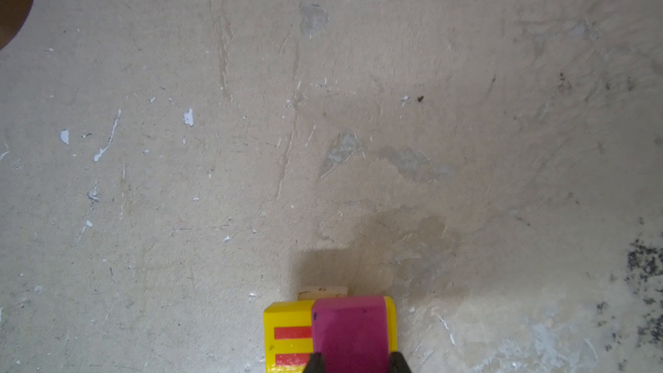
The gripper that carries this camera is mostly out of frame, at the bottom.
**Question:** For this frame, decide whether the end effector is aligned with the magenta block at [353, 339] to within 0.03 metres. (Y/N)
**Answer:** Y

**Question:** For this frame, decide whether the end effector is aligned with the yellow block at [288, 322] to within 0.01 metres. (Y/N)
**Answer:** N

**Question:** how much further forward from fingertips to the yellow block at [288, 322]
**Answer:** approx. 2.2 centimetres

